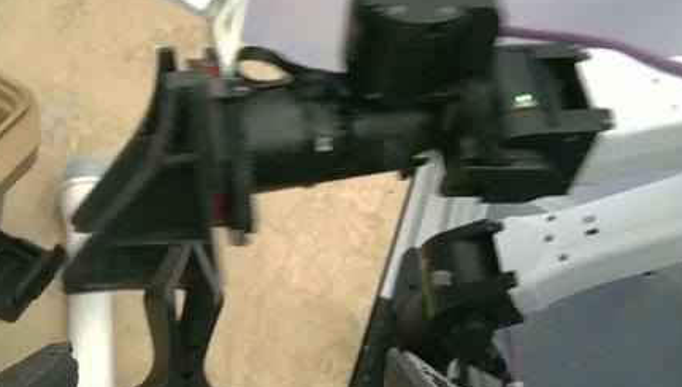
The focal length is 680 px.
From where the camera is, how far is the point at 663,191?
49.1 centimetres

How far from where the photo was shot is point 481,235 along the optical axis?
0.533 meters

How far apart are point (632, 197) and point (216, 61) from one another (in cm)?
32.1

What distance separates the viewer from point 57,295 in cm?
51.3

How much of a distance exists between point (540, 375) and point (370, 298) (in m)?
0.186

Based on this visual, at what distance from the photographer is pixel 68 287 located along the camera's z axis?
0.316 meters

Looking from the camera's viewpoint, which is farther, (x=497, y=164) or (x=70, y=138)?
(x=70, y=138)

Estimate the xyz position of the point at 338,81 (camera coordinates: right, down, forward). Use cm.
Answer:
(-0.2, -5.5, 35.0)

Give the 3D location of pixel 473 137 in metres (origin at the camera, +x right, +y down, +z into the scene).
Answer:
(0.065, -0.027, 0.351)

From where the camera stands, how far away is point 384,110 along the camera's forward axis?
1.154 feet

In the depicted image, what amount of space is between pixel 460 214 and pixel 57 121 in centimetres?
43.1

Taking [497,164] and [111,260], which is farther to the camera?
[497,164]

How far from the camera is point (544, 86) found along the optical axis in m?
0.382

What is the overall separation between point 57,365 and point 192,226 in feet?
0.673

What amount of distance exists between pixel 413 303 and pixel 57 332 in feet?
0.929

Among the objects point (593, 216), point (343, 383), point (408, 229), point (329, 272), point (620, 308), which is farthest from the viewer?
point (620, 308)

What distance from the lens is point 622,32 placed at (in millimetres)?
710

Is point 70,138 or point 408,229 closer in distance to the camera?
point 70,138

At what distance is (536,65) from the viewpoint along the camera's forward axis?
389mm

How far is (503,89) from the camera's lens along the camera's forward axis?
369 millimetres

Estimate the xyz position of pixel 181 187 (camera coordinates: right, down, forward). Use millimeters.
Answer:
(-77, -3, 321)

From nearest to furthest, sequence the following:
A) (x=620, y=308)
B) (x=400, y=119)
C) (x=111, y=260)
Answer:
(x=111, y=260) → (x=400, y=119) → (x=620, y=308)

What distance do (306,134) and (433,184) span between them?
1.459 ft
